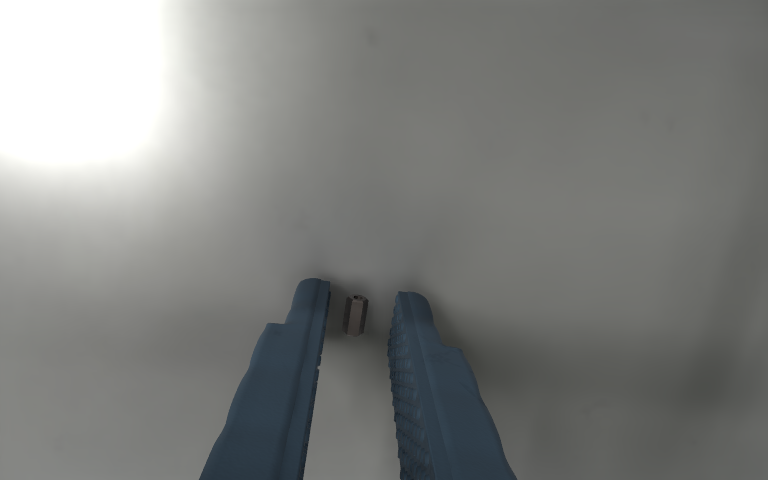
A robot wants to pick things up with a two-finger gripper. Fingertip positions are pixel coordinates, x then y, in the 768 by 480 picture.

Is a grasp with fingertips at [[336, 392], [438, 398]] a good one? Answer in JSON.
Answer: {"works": false, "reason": "misses"}

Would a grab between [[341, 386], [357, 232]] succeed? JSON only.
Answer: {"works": true}

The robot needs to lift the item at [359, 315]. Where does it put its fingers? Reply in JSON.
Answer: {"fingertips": [[312, 311], [395, 314]]}

